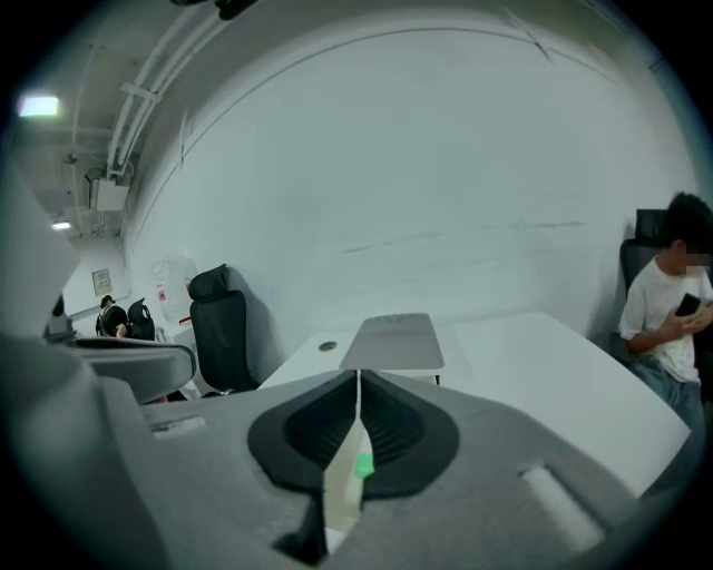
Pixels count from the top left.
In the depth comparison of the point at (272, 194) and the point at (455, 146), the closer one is the point at (455, 146).
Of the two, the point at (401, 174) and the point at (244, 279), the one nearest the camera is the point at (401, 174).
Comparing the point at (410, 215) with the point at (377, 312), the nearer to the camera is the point at (410, 215).
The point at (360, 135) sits 510 mm from the camera.
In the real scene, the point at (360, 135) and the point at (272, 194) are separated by 443 mm, point to point.
